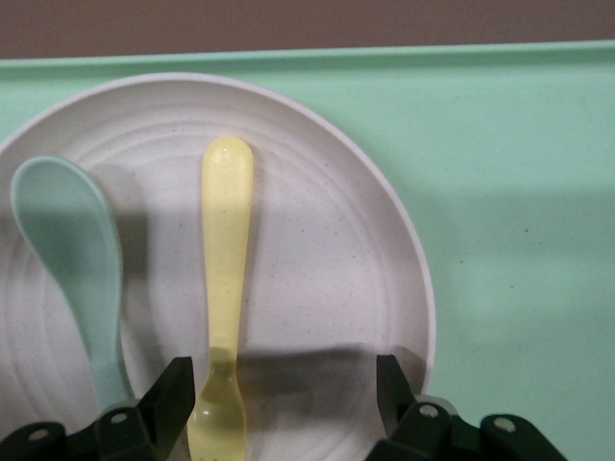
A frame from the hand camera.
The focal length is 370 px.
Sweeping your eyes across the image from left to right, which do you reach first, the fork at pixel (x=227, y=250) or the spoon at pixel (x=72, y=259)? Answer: the spoon
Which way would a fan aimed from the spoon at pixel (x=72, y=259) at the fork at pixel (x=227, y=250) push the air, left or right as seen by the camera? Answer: right
